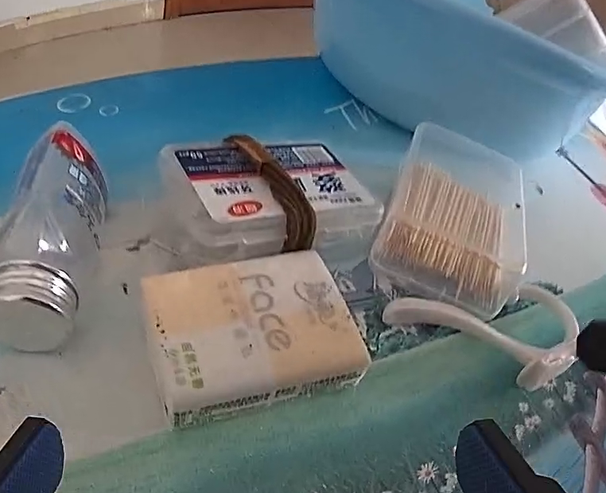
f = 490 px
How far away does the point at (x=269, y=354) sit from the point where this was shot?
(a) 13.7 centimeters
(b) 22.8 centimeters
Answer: a
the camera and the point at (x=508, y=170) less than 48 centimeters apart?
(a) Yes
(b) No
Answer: a
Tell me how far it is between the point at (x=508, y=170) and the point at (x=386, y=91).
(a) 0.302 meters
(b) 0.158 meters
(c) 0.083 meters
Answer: c
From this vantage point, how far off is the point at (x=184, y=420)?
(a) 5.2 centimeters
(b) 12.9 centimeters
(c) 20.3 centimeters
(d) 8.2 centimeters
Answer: b
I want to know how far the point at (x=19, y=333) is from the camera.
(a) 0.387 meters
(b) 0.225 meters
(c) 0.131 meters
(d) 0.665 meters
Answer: c
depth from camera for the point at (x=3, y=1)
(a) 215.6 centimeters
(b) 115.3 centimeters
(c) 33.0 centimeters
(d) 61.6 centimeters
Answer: b
